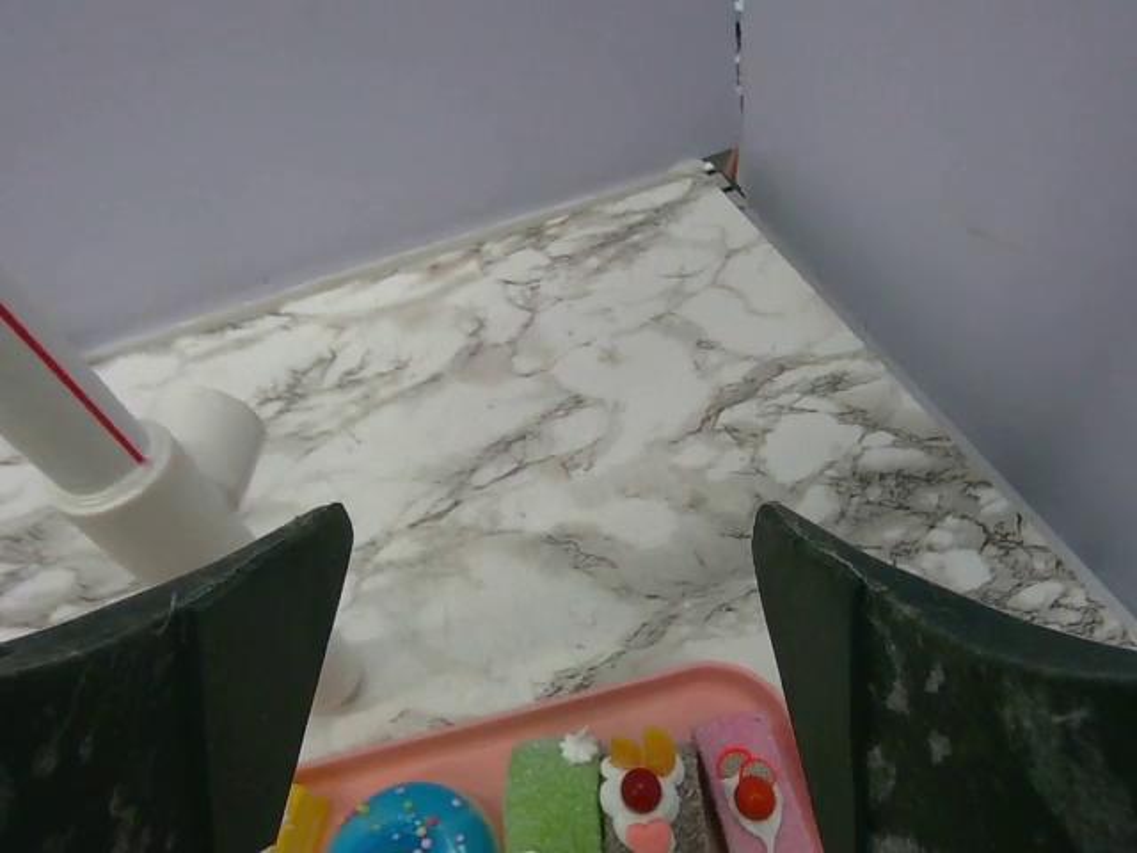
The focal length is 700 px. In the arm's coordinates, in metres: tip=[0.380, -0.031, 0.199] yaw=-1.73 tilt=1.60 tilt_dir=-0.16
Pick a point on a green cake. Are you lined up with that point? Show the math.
Green cake: pixel (551, 791)
Where the gripper would land if lowered vertically: (615, 744)
Gap right in the picture ~ -0.022 m
Gap up in the picture ~ -0.018 m
Picture right, in the arm's axes = (cos(yaw), sin(yaw)) = (cos(-1.73), sin(-1.73)) = (-0.159, -0.987)
Picture up, in the arm's axes = (-sin(yaw), cos(yaw)) = (0.987, -0.159)
Move = gap right * picture right + gap up * picture up = -0.022 * (-0.159, -0.987) + (-0.018) * (0.987, -0.159) = (-0.014, 0.025) m
Goal = tip + move = (0.380, -0.031) + (-0.014, 0.025) = (0.366, -0.006) m
Length of the move = sqrt((-0.014)**2 + 0.025**2) = 0.029 m
Lined up (within 0.02 m)? 0.029 >= 0.02, so no
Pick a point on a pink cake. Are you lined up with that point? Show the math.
Pink cake: pixel (759, 813)
Where the gripper would land if lowered vertically: (615, 744)
Gap right in the picture ~ 0.048 m
Gap up in the picture ~ -0.026 m
Picture right, in the arm's axes = (cos(yaw), sin(yaw)) = (cos(-1.73), sin(-1.73)) = (-0.159, -0.987)
Picture up, in the arm's axes = (-sin(yaw), cos(yaw)) = (0.987, -0.159)
Move = gap right * picture right + gap up * picture up = 0.048 * (-0.159, -0.987) + (-0.026) * (0.987, -0.159) = (-0.033, -0.043) m
Goal = tip + move = (0.380, -0.031) + (-0.033, -0.043) = (0.347, -0.074) m
Length of the move = sqrt((-0.033)**2 + (-0.043)**2) = 0.054 m
Lined up (within 0.02 m)? 0.054 >= 0.02, so no
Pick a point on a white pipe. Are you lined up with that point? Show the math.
White pipe: pixel (61, 416)
Where the gripper would land if lowered vertically: (615, 744)
Gap right in the picture ~ -0.116 m
Gap up in the picture ~ 0.028 m
Picture right, in the arm's axes = (cos(yaw), sin(yaw)) = (cos(-1.73), sin(-1.73)) = (-0.159, -0.987)
Picture up, in the arm's axes = (-sin(yaw), cos(yaw)) = (0.987, -0.159)
Move = gap right * picture right + gap up * picture up = -0.116 * (-0.159, -0.987) + 0.028 * (0.987, -0.159) = (0.046, 0.110) m
Goal = tip + move = (0.380, -0.031) + (0.046, 0.110) = (0.426, 0.079) m
Length of the move = sqrt(0.046**2 + 0.110**2) = 0.119 m
Lined up (within 0.02 m)? 0.119 >= 0.02, so no
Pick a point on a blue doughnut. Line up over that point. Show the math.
Blue doughnut: pixel (416, 816)
Where the gripper would land if lowered vertically: (615, 744)
Gap right in the picture ~ -0.075 m
Gap up in the picture ~ -0.020 m
Picture right, in the arm's axes = (cos(yaw), sin(yaw)) = (cos(-1.73), sin(-1.73)) = (-0.159, -0.987)
Picture up, in the arm's axes = (-sin(yaw), cos(yaw)) = (0.987, -0.159)
Move = gap right * picture right + gap up * picture up = -0.075 * (-0.159, -0.987) + (-0.020) * (0.987, -0.159) = (-0.008, 0.077) m
Goal = tip + move = (0.380, -0.031) + (-0.008, 0.077) = (0.372, 0.046) m
Length of the move = sqrt((-0.008)**2 + 0.077**2) = 0.077 m
Lined up before moving (within 0.02 m)? 0.077 >= 0.02, so no
